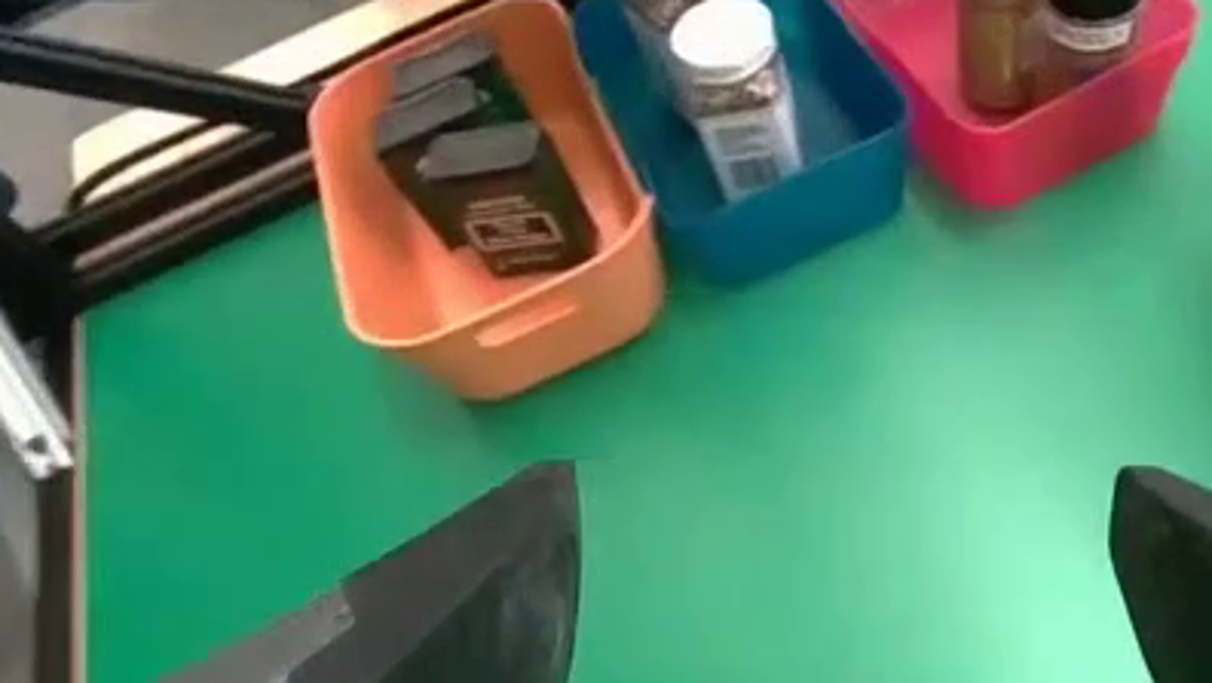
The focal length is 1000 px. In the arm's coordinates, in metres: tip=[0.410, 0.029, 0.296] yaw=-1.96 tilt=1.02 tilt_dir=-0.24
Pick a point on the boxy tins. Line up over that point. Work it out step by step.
Boxy tins: at (497, 206)
Where the gripper would land: below the picture
Error right in the picture ≈ -0.195 m
Error up in the picture ≈ 0.289 m
Picture right, in the arm's axes = (cos(yaw), sin(yaw)) = (cos(-1.96), sin(-1.96)) = (-0.379, -0.925)
Picture up, in the arm's axes = (-sin(yaw), cos(yaw)) = (0.925, -0.379)
Move = error right · picture right + error up · picture up = -0.195 · (-0.379, -0.925) + 0.289 · (0.925, -0.379) = (0.341, 0.071) m
Target = tip + move = (0.410, 0.029) + (0.341, 0.071) = (0.751, 0.100) m
Length of the move = √(0.341² + 0.071²) = 0.348 m
Lined up to begin with (within 0.02 m)? 0.348 ≥ 0.02, so no
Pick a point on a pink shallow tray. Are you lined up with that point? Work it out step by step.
Pink shallow tray: at (1029, 160)
Where the gripper would land: below the picture
Error right in the picture ≈ 0.059 m
Error up in the picture ≈ 0.297 m
Picture right, in the arm's axes = (cos(yaw), sin(yaw)) = (cos(-1.96), sin(-1.96)) = (-0.379, -0.925)
Picture up, in the arm's axes = (-sin(yaw), cos(yaw)) = (0.925, -0.379)
Move = error right · picture right + error up · picture up = 0.059 · (-0.379, -0.925) + 0.297 · (0.925, -0.379) = (0.252, -0.167) m
Target = tip + move = (0.410, 0.029) + (0.252, -0.167) = (0.662, -0.138) m
Length of the move = √(0.252² + (-0.167)²) = 0.302 m
Lined up (within 0.02 m)? 0.302 ≥ 0.02, so no
